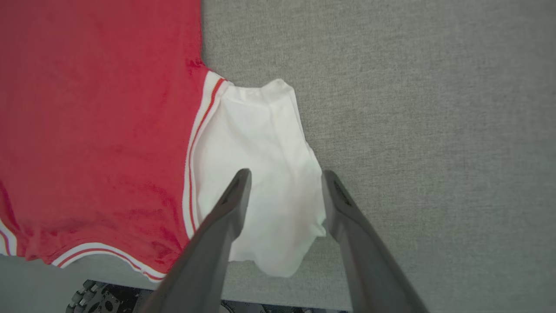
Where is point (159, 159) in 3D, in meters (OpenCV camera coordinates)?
(-0.094, 0.004, 0.169)

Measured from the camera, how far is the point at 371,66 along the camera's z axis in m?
0.142

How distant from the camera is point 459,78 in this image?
0.435ft

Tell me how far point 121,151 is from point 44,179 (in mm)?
100

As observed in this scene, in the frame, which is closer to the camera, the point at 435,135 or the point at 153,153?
the point at 435,135

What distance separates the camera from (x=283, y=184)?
0.482ft

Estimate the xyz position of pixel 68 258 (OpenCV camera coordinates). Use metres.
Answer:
(-0.209, 0.105, 0.204)

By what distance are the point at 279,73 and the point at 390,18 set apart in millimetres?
82

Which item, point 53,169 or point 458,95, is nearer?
point 458,95

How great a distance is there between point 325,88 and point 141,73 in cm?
14.9

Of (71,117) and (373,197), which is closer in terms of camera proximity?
(373,197)

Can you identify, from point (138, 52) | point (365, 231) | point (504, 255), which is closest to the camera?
point (365, 231)

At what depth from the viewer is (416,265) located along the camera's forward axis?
142 millimetres

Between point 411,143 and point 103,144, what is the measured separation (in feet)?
0.804

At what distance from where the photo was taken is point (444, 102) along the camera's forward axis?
5.30 inches

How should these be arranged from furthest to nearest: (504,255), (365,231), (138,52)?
(138,52) → (504,255) → (365,231)

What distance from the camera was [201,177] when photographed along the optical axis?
0.159m

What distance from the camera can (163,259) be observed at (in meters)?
0.178

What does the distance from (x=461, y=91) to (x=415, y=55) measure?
0.121 ft

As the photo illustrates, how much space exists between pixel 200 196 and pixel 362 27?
16.5 centimetres

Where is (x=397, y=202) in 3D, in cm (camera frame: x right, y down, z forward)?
(8.1, 3.2, 14.3)

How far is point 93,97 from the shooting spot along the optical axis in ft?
0.607

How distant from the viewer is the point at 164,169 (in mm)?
168
